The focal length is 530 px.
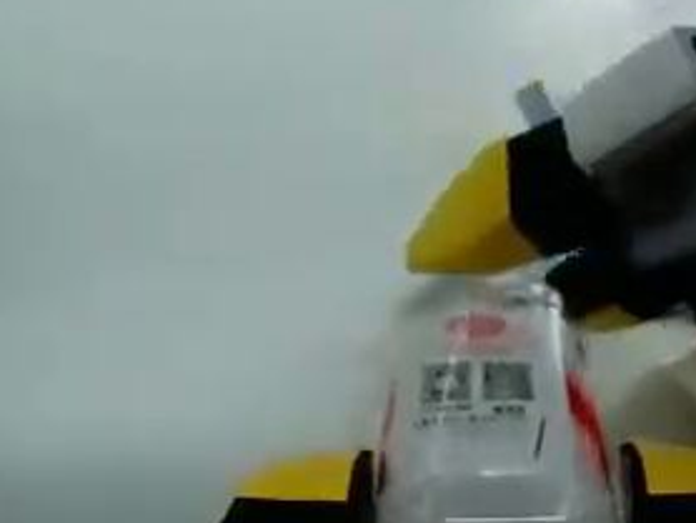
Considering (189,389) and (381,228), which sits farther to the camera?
(381,228)

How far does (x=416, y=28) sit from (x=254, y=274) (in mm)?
198

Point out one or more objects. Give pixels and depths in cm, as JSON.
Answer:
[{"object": "white table", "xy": [126, 111], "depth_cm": 24.5}]

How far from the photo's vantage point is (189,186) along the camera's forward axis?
223 millimetres

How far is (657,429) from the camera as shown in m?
0.17

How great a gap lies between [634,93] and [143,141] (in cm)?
21.4

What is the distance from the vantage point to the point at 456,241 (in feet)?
0.44

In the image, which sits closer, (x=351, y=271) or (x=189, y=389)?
(x=189, y=389)

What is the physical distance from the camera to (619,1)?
37.9cm

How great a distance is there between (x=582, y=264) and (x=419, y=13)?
232 mm

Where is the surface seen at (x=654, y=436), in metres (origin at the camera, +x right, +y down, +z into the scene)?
(0.111, 0.069, 0.168)

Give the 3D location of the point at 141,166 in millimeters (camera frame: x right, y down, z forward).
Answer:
(-96, -40, 227)

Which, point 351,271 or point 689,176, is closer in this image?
point 689,176

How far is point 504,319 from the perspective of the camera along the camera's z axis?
0.12 metres

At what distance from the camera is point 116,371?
174mm

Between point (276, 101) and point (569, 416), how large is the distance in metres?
0.21

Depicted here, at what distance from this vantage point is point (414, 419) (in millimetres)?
108

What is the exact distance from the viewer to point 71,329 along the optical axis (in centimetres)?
18.1
